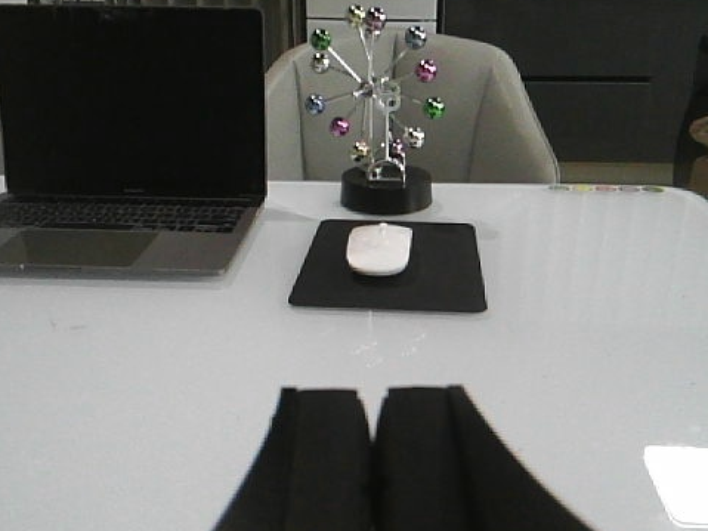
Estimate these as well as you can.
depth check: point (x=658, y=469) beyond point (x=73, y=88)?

No

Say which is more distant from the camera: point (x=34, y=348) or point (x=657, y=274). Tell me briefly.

Point (x=657, y=274).

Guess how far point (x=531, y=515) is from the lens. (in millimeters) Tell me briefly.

85 millimeters from the camera.

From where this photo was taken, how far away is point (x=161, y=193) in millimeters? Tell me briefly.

About 831 millimeters from the camera.

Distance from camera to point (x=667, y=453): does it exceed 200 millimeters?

Yes

